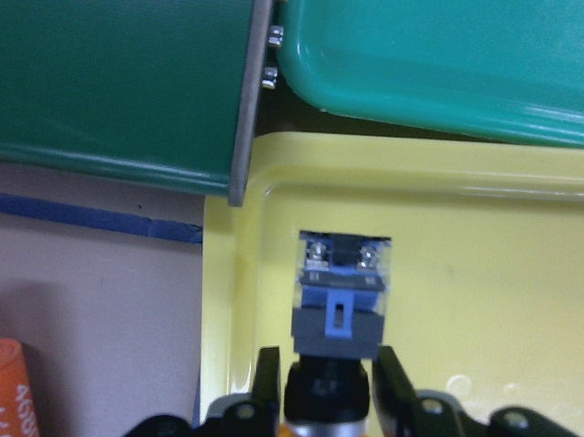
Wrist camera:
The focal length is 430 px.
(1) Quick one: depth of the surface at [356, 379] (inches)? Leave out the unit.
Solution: 5.4
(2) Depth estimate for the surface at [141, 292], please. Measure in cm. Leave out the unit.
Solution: 22.1
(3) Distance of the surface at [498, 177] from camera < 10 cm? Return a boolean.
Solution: False
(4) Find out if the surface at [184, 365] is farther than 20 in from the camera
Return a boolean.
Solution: False
